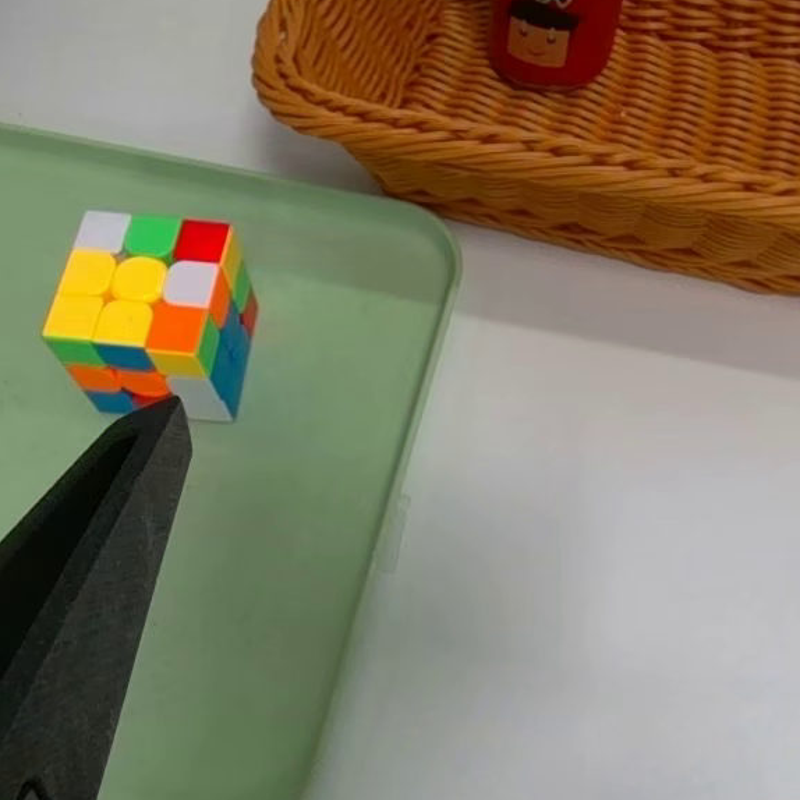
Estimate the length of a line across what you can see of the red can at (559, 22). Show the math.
Real size ≈ 5.4 cm
Edge pixels: (492, 22), (618, 22)
Size in the image = 618 - 492 = 126 px
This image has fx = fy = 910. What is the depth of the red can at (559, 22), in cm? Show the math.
Depth = focal length * real size / size in the image = 910 * 5.4 / 126 = 39.0 cm
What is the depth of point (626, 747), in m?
0.310
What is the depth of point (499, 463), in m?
0.354
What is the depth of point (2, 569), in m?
0.086
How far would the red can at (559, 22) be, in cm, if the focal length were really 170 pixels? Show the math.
Depth = focal length * real size / size in the image = 170 * 5.4 / 126 = 7.3 cm
